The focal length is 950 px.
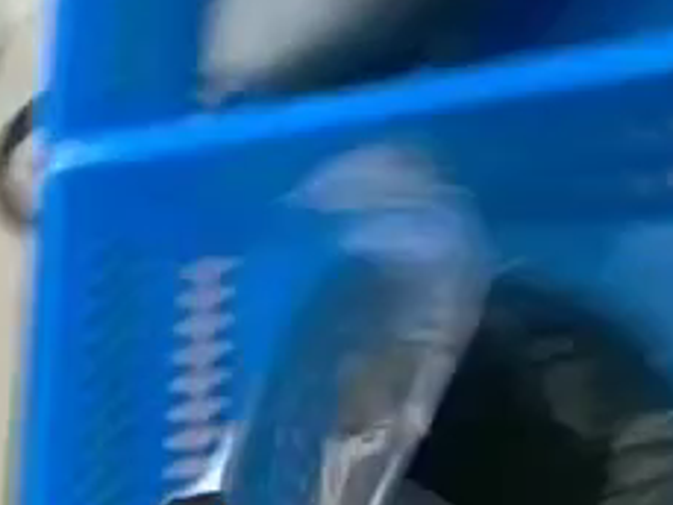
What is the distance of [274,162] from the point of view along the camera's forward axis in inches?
7.32

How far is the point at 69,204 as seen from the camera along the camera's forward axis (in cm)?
20.4

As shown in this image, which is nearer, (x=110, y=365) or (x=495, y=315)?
(x=495, y=315)

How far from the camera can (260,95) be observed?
0.187m

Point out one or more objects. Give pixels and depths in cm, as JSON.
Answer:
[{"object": "blue tray", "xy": [124, 368], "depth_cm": 21.5}, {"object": "dark round content", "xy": [571, 433], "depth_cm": 17.5}]

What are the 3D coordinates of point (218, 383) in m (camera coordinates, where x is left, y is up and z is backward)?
(0.029, -0.032, -0.229)

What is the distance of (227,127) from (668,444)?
0.316 ft

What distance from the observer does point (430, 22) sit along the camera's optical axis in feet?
0.594

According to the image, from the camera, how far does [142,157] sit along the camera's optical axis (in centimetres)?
19.1

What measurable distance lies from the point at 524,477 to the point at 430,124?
65mm

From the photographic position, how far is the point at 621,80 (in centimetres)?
13.9

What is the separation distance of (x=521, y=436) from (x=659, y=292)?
0.121ft

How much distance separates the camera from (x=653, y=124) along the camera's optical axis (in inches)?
5.94

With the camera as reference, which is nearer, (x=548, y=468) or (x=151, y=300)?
(x=548, y=468)

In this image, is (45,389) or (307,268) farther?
(307,268)

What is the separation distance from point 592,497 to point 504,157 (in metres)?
0.061

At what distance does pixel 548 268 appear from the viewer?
0.641ft

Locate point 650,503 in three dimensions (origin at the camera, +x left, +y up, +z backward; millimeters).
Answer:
(-54, -44, -169)
